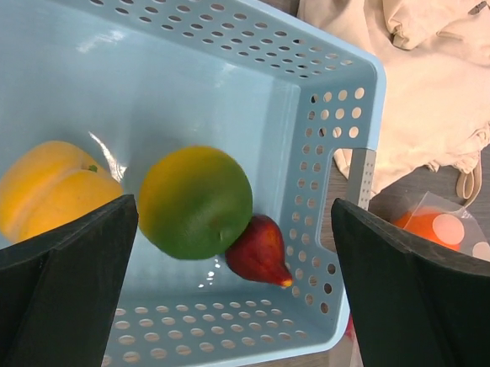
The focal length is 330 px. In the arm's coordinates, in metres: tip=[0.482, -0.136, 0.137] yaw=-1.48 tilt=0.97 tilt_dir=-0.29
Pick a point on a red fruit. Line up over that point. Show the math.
Red fruit: at (256, 257)
Going straight down, the gripper lands at: (199, 196)
Gap right in the picture ≈ 0.061 m
Gap up in the picture ≈ -0.051 m
Picture right, in the arm's axes = (cos(yaw), sin(yaw)) = (cos(-1.48), sin(-1.48)) = (0.091, -0.996)
Picture up, in the arm's axes = (-sin(yaw), cos(yaw)) = (0.996, 0.091)
Move = gap right × picture right + gap up × picture up = 0.061 × (0.091, -0.996) + (-0.051) × (0.996, 0.091) = (-0.045, -0.065) m
Goal = tip + move = (0.482, -0.136) + (-0.045, -0.065) = (0.437, -0.201) m
Length of the move = √((-0.045)² + (-0.065)²) = 0.079 m
Already lined up (within 0.02 m)? 0.079 ≥ 0.02, so no
